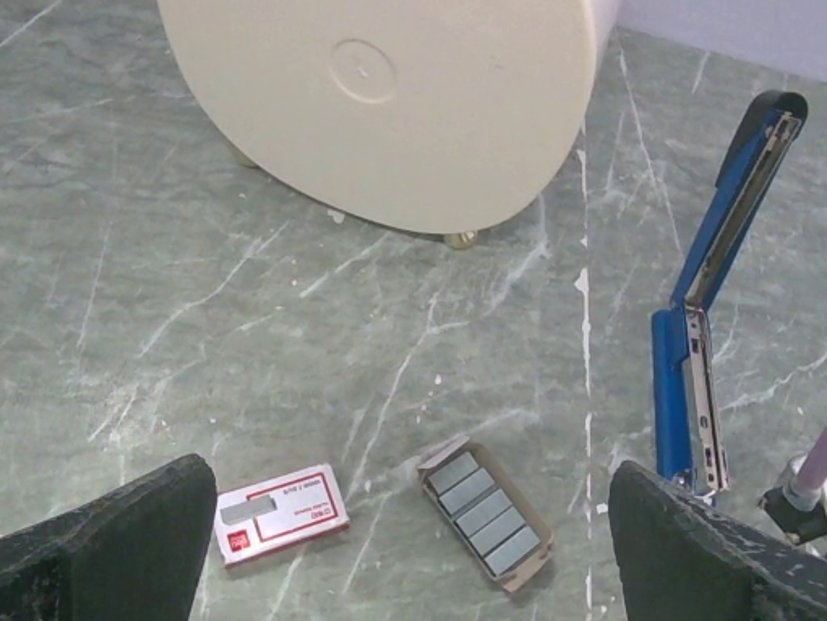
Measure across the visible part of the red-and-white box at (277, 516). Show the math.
Actual size ≈ 3.7 cm
Opposite edges: (266, 481), (288, 546)
Apparent size = √((288 − 266)² + (546 − 481)²) = 69 px
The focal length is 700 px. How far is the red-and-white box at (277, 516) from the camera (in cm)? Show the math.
Distance from the camera = focal length × actual size ÷ apparent size = 700 × 3.7 ÷ 69 = 37.5 cm
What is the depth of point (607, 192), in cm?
54.0
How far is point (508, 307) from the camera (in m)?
0.477
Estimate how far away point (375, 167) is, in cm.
41.6
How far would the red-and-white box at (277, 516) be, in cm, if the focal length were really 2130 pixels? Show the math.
Distance from the camera = focal length × actual size ÷ apparent size = 2130 × 3.7 ÷ 69 = 114.2 cm
